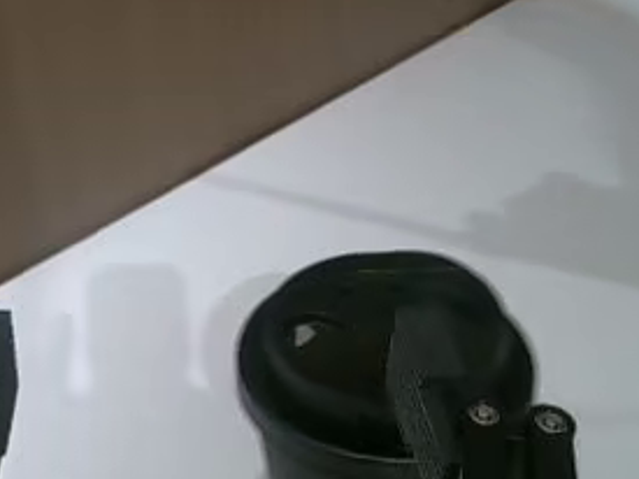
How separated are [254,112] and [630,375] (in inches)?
10.39

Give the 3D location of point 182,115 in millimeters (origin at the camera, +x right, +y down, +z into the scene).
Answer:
(-78, -71, 515)

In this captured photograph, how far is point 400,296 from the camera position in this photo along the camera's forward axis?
28.9 centimetres

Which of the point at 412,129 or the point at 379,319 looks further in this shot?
the point at 412,129

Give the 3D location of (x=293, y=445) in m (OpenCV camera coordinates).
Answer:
(-0.008, 0.056, 0.261)

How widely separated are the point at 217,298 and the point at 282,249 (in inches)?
2.00

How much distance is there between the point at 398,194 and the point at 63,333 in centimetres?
20.4

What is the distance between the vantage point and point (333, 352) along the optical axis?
0.27 m

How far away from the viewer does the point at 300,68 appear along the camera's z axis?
1.896 ft

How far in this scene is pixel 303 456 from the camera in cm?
26.2

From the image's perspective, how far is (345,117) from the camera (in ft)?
2.00

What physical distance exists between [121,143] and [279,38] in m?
0.13

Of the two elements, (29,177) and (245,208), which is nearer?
(29,177)

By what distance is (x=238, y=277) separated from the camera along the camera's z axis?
1.534 ft

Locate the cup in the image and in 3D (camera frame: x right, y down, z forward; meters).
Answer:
(324, 354), at (0.001, 0.033, 0.271)

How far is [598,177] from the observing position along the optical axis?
0.53 m

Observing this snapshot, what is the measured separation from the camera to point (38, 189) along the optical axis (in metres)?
0.46

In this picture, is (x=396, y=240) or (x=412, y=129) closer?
(x=396, y=240)
